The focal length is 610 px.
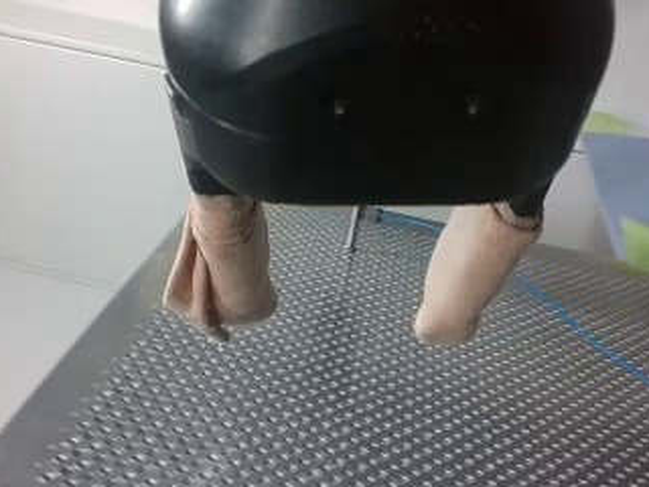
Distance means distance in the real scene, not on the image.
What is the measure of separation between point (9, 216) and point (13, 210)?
30 millimetres

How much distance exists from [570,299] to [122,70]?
3.758ft

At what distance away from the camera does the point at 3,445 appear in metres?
0.52

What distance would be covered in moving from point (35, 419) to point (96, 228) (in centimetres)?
127.0

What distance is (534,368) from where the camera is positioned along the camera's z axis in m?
0.74

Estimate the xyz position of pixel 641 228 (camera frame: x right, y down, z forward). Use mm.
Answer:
(542, -26, 1064)

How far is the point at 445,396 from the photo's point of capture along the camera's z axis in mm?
668

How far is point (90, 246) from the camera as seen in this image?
178.3cm

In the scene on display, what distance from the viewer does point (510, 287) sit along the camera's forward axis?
2.942 ft

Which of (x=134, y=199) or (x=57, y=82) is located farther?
(x=134, y=199)

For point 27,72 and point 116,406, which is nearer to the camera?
point 116,406

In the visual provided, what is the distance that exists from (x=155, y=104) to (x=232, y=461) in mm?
1161

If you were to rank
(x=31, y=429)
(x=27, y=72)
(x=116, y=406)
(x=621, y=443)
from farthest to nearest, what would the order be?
(x=27, y=72)
(x=621, y=443)
(x=116, y=406)
(x=31, y=429)

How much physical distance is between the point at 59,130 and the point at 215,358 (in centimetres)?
118.2

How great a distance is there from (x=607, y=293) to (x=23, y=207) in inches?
60.64

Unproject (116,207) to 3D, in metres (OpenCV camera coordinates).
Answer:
(-0.573, -0.098, 1.697)

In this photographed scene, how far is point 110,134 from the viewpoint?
1.59 m

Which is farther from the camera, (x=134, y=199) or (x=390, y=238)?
(x=134, y=199)

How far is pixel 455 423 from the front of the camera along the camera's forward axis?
63.4 centimetres

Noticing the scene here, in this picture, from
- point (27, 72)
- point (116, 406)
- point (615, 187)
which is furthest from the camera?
point (27, 72)

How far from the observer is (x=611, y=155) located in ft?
4.35

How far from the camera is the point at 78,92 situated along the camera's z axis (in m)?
1.54

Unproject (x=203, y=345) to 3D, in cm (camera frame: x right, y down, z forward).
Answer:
(-13.4, 11.3, 67.7)
